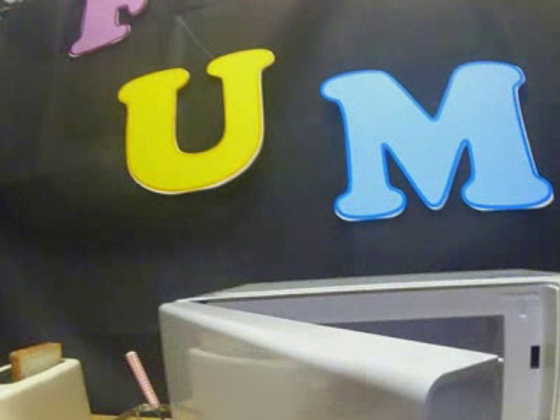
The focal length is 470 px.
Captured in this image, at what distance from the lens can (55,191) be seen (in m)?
0.893

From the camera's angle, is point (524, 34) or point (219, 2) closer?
point (524, 34)

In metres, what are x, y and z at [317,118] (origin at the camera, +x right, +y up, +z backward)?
(0.062, 0.182, -0.797)

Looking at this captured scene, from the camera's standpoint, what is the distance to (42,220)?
889 millimetres

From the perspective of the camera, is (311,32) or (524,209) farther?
(311,32)

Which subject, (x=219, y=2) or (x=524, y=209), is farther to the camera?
(x=219, y=2)

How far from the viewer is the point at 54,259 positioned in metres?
0.868

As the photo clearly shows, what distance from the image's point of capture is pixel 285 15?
86.8 centimetres

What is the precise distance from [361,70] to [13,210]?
2.461 feet

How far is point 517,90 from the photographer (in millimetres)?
720

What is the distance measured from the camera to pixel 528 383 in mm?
342

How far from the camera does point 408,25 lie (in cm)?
79.5

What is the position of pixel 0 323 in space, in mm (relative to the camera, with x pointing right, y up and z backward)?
(-602, -237, -867)

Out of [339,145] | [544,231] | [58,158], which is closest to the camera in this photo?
[544,231]

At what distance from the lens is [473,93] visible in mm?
736

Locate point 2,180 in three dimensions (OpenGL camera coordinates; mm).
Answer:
(-605, 117, -933)

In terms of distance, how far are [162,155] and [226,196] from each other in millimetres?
159

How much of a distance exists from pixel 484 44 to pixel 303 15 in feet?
1.093

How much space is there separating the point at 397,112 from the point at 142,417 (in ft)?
2.122

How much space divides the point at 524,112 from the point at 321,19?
16.01 inches

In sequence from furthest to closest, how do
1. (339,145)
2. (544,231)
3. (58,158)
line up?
(58,158) → (339,145) → (544,231)

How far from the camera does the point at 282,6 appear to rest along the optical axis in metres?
0.875

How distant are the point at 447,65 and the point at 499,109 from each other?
0.124 m
